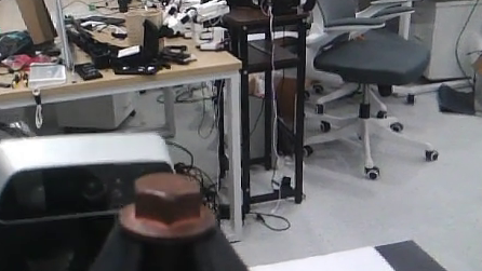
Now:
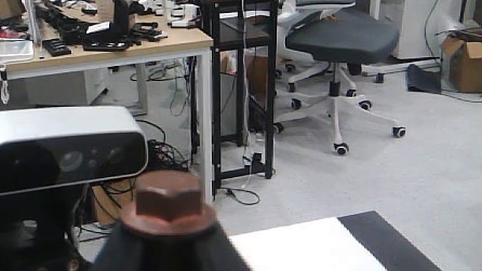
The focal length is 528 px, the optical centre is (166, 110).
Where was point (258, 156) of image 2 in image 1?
[288, 179]
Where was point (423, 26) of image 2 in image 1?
[454, 45]
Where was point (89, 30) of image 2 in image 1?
[119, 54]
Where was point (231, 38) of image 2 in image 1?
[260, 60]
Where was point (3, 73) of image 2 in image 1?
[37, 98]
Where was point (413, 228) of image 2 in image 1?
[449, 254]
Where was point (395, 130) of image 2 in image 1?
[427, 153]
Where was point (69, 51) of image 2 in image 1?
[100, 75]
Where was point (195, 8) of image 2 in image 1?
[223, 30]
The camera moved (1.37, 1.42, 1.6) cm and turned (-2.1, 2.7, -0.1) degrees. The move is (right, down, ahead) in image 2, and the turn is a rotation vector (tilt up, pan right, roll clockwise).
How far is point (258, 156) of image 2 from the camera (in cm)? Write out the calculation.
Match in image 1: (288, 179)
Lens distortion: small
Without the rotation = (288, 179) rotated by (2.1, -2.7, 0.1) degrees = (262, 159)
Parallax in x = 262 - 258 = 4 px, too small to triangulate
Depth ≈ 243.2 cm
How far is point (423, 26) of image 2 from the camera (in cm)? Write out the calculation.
Match in image 1: (454, 45)
Lens distortion: small
Without the rotation = (454, 45) rotated by (2.1, -2.7, 0.1) degrees = (424, 28)
Parallax in y = 28 - 26 = 2 px, too small to triangulate
Depth ≈ 331.0 cm
